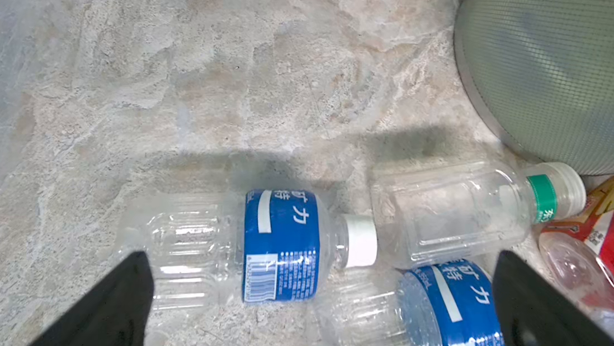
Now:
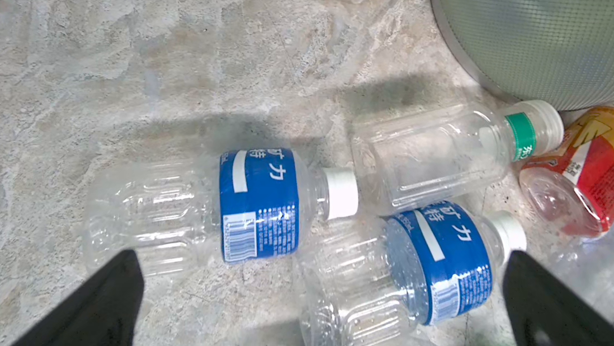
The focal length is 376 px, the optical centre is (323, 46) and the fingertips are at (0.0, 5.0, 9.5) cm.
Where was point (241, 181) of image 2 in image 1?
[266, 221]
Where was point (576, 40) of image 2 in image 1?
[600, 109]
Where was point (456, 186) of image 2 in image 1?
[475, 245]
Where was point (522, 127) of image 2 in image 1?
[543, 189]
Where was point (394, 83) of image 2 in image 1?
[415, 133]
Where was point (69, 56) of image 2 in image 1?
[110, 83]
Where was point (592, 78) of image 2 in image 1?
out of view
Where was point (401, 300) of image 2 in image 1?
out of view
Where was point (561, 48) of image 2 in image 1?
[585, 114]
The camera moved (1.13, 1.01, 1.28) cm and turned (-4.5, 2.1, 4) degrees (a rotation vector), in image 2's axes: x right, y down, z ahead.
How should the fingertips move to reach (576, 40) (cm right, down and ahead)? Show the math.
Same point in image 1: (600, 109)
Lens distortion: small, but non-square pixels can throw off triangulation
Depth ~ 25.6 cm
Right of the camera = (x - centre x) * depth / focal length = (576 - 323) * 25.6 / 376 = 17.2 cm
Down from the camera = (y - centre y) * depth / focal length = (40 - 46) * 25.6 / 376 = -0.4 cm
Offset = (right, down, depth) - fingertips = (17.2, -0.4, 25.6) - (0.0, 5.0, 9.5) = (17.2, -5.4, 16.1) cm
Would the fingertips close on that exact spot? no
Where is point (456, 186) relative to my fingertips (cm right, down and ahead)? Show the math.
Same point in image 1: (475, 245)
Lens distortion: small, but non-square pixels can throw off triangulation
Depth ~ 26.5 cm
Right of the camera ~ 9.4 cm
Down from the camera ~ 9.2 cm
Offset = (right, down, depth) - fingertips = (9.4, 9.2, 26.5) - (0.0, 5.0, 9.5) = (9.4, 4.2, 17.0) cm
Would the fingertips close on that exact spot? no
